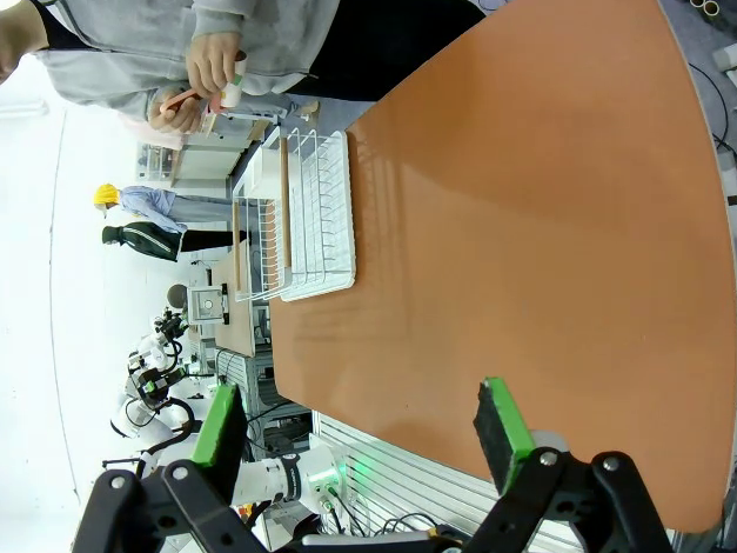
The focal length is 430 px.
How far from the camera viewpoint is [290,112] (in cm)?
322.1

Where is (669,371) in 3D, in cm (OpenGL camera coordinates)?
(25.9, -8.0, -29.8)

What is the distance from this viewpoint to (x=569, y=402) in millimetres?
391

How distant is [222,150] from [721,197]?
532.7 centimetres

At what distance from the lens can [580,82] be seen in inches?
14.86

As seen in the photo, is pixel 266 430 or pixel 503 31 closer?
pixel 503 31

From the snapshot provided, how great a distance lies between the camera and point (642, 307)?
0.327 meters

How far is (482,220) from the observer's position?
0.514 m

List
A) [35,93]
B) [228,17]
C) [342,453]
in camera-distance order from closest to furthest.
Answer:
[228,17] < [342,453] < [35,93]

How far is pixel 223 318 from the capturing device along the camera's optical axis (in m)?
2.580

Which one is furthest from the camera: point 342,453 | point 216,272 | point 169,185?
point 169,185

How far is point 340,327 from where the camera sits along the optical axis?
88.0 cm

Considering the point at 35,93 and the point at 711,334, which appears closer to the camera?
the point at 711,334

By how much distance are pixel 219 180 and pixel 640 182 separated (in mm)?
6129

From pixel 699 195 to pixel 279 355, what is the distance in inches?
44.67

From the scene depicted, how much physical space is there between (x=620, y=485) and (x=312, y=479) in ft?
3.422

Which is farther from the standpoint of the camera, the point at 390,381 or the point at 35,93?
the point at 35,93

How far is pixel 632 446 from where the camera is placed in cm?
32.0

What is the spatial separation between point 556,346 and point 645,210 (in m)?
0.168

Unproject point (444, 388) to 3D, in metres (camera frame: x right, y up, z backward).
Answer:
(0.106, -0.155, -0.574)

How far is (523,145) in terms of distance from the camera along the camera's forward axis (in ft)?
1.481

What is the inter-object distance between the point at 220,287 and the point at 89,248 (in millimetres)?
2800

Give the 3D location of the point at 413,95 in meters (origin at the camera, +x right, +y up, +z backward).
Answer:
(0.072, 0.289, -0.643)
